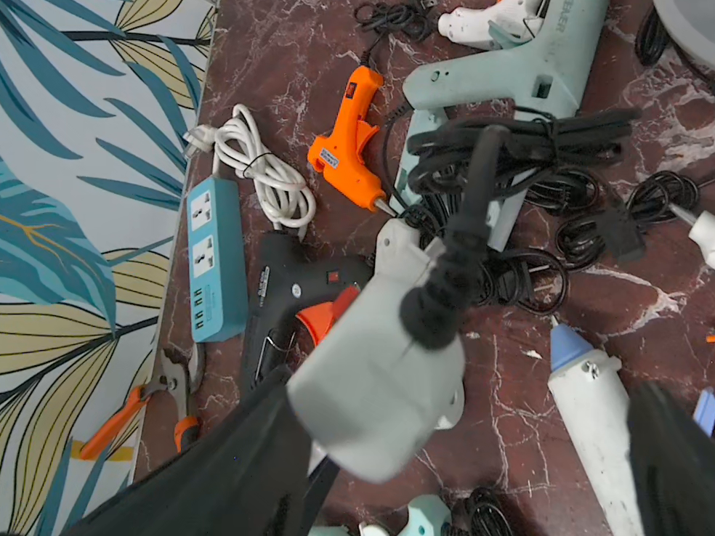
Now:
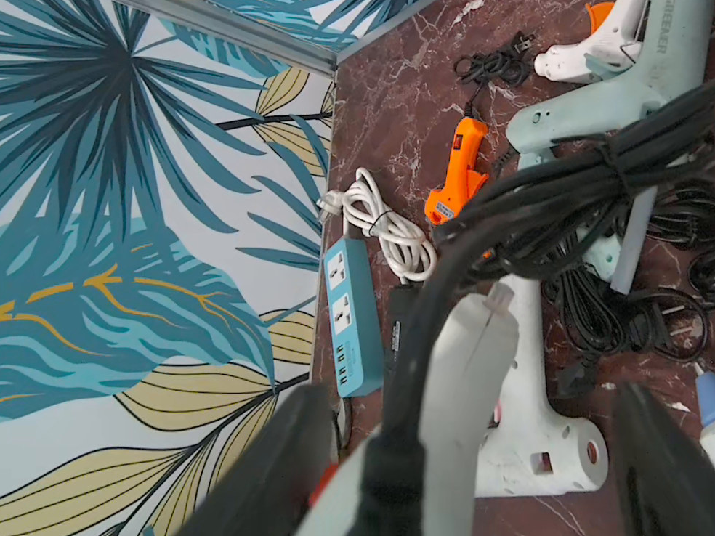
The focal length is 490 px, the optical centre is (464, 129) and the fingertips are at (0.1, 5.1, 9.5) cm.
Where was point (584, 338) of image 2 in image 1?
[452, 289]
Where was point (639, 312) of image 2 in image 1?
[508, 269]
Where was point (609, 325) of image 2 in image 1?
[481, 279]
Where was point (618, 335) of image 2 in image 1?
[488, 289]
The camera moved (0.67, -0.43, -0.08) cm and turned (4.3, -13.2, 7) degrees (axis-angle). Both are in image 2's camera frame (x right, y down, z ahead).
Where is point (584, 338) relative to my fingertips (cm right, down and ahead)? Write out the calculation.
Match in image 1: (452, 289)
Lens distortion: small, but non-square pixels can throw off triangulation
Depth by eye: about 31.9 cm
Right of the camera: about 7.8 cm
Down from the camera: about 12.7 cm
Offset = (right, down, depth) - fingertips = (7.8, 12.7, 31.9) - (0.1, 5.1, 9.5) = (7.7, 7.6, 22.4) cm
Would closing now pinch that exact spot? no
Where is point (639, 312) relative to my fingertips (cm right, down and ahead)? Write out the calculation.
Match in image 1: (508, 269)
Lens distortion: small, but non-square pixels can throw off triangulation
Depth by eye: about 32.8 cm
Right of the camera: about 11.7 cm
Down from the camera: about 11.4 cm
Offset = (right, down, depth) - fingertips = (11.7, 11.4, 32.8) - (0.1, 5.1, 9.5) = (11.6, 6.3, 23.3) cm
Would closing now pinch that exact spot? no
